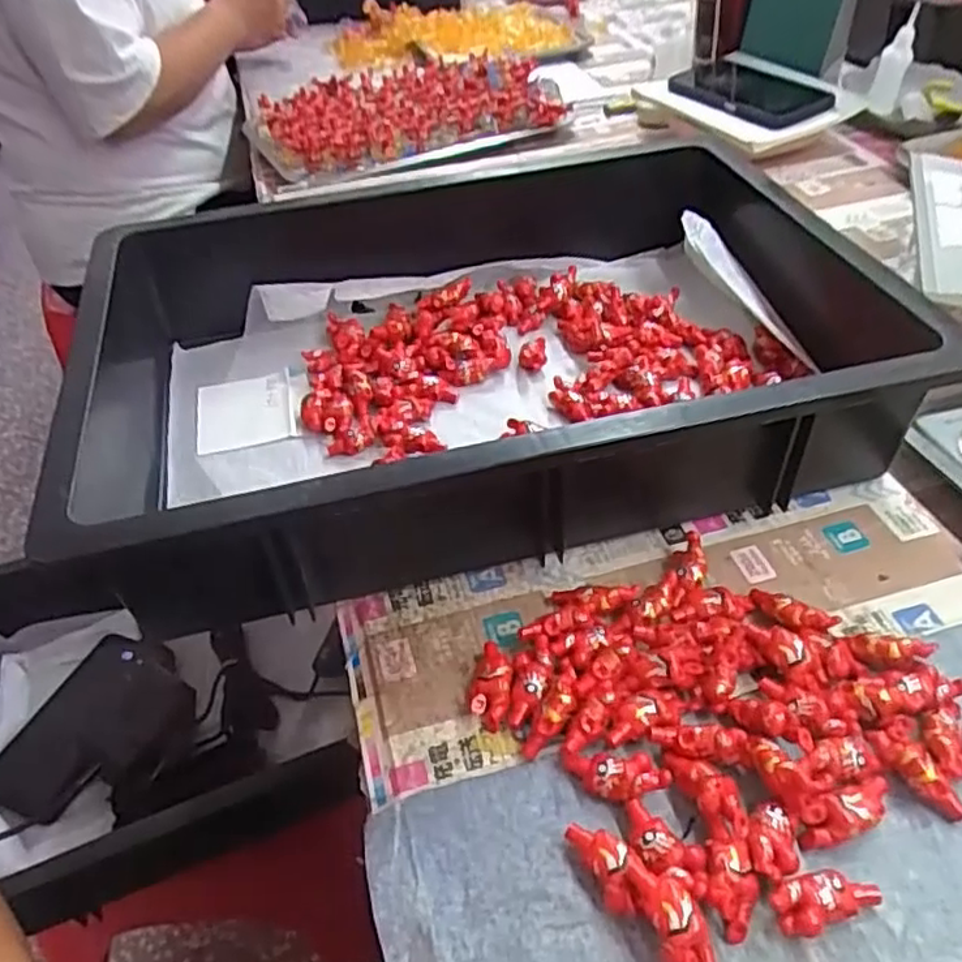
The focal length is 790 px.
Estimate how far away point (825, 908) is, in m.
0.279
